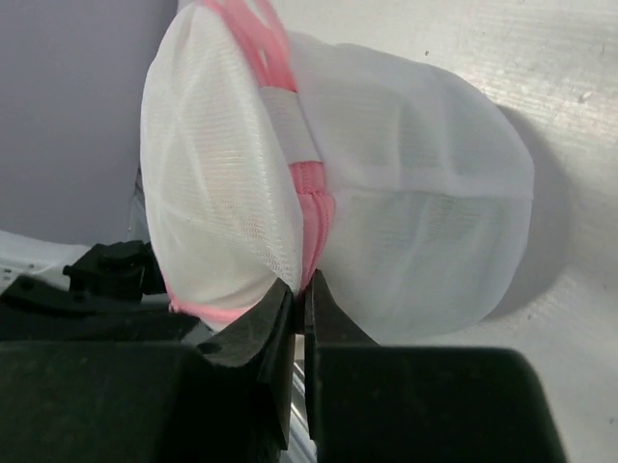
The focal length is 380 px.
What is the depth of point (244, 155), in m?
0.117
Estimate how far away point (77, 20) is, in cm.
56.2
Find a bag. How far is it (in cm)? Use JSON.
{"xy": [299, 153], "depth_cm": 12.0}
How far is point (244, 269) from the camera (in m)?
0.141
